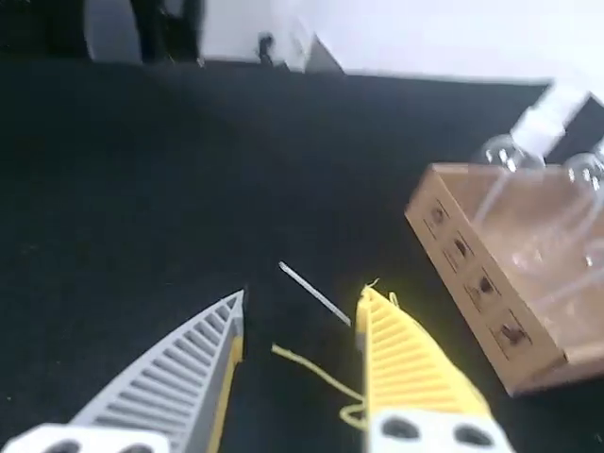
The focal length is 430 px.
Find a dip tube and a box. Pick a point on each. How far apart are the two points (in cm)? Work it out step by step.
Dip tube: at (317, 292), depth ≈ 28.2 cm
Box: at (471, 275), depth ≈ 29.3 cm
Difference across the image ≈ 10.6 cm
Depth difference = 29.3 − 28.2 = 1.1 cm
Straight-line distance = √(difference across the image² + depth difference²) = √(10.6² + 1.1²) = 10.7 cm
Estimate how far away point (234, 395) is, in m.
0.225
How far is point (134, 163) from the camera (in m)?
0.332
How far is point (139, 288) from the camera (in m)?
0.256
